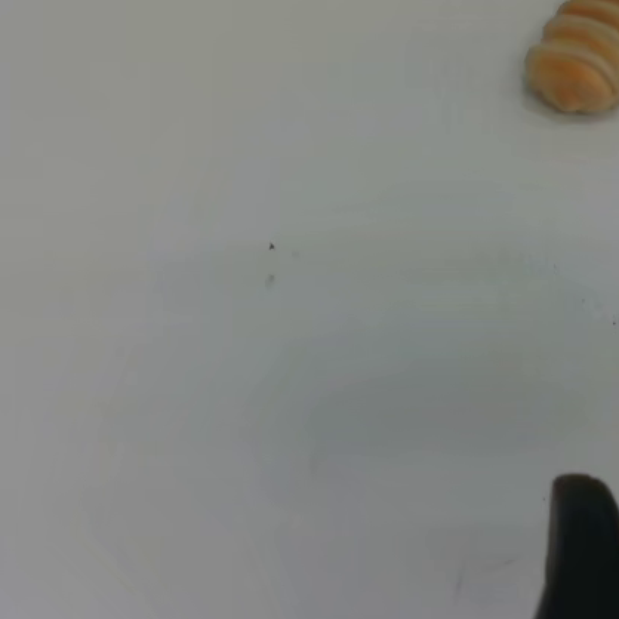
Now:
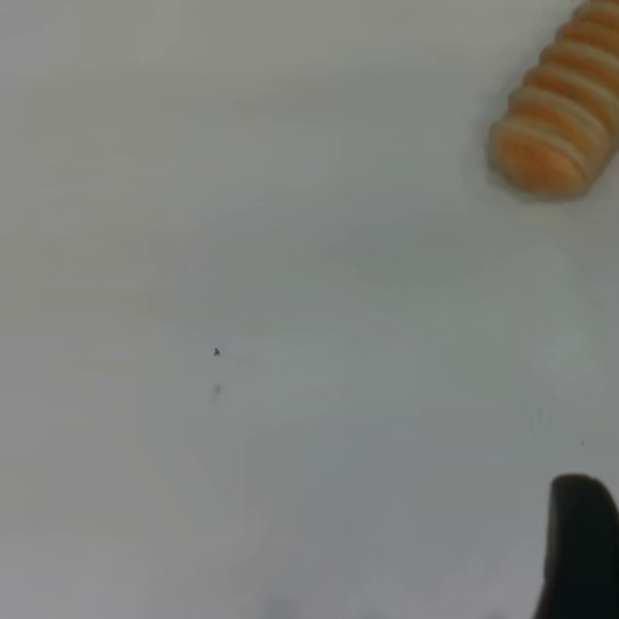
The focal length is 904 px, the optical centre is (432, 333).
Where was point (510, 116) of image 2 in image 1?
[545, 40]
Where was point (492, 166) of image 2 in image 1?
[528, 93]
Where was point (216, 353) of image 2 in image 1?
[271, 247]
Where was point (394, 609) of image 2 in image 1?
[431, 463]
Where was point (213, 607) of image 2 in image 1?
[260, 457]
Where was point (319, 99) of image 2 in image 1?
[371, 39]
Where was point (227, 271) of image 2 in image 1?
[282, 176]
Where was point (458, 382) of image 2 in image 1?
[494, 271]
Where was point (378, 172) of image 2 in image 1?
[423, 97]
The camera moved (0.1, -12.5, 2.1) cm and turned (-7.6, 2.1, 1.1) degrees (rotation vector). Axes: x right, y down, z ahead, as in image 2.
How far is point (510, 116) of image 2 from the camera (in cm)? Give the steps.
In image 1: (545, 40)
Lens distortion: small
With the camera's turn undone = (545, 40) rotated by (7.6, -2.1, -1.1) degrees = (510, -100)
Shift in y = -100 - 116 = -216 px
Pixels from centre = -100 - 333 = -433 px
Depth = (focal length * move down - pixels from centre * move ahead) / shift = (904 * (-12.5) - (-433) * 2.1) / (-216) = (-11300 - (-909.3)) / (-216) = -10390.7 / (-216) = 48.1 cm
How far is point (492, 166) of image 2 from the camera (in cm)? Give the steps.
In image 1: (528, 93)
Lens distortion: small
With the camera's turn undone = (528, 93) rotated by (7.6, -2.1, -1.1) degrees = (492, -41)
Shift in y = -41 - 166 = -207 px
Pixels from centre = -41 - 333 = -374 px
Depth = (focal length * move down - pixels from centre * move ahead) / shift = (904 * (-12.5) - (-374) * 2.1) / (-207) = (-11300 - (-785.4)) / (-207) = -10514.6 / (-207) = 50.8 cm
